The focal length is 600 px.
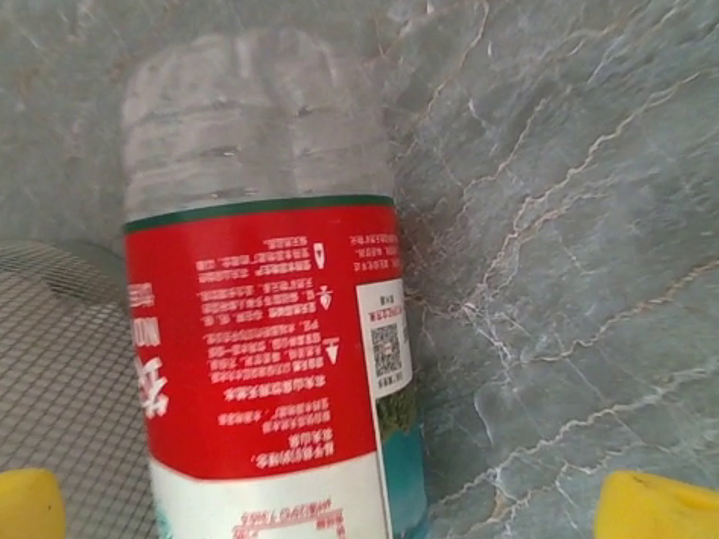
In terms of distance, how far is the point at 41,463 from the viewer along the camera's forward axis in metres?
0.149

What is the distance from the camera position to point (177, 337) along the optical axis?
118 millimetres

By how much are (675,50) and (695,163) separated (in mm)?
25

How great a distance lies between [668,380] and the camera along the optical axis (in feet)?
0.449

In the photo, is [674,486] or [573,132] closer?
[674,486]

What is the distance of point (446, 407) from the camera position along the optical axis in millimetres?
162

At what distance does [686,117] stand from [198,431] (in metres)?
0.123

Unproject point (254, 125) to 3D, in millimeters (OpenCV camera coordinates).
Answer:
(-22, -30, 122)

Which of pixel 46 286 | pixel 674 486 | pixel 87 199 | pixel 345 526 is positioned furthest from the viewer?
pixel 87 199

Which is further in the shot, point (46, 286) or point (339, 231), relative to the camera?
point (46, 286)

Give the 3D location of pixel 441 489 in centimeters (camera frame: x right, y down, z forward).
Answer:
(2.2, 6.1, 16.4)

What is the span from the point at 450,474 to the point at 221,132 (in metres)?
0.108

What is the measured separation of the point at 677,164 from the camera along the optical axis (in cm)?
13.3

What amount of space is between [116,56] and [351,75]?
0.390 feet

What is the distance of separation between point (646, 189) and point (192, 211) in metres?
0.100

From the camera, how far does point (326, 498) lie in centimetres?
11.8

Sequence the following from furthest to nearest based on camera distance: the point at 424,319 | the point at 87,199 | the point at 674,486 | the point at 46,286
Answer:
1. the point at 87,199
2. the point at 46,286
3. the point at 424,319
4. the point at 674,486

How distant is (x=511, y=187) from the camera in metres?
0.150

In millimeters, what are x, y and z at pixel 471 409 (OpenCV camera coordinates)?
(30, 37, 159)

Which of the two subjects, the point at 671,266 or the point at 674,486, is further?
the point at 671,266

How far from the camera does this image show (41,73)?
233 mm

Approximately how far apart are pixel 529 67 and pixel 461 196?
0.035 metres

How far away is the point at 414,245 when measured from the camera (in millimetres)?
163
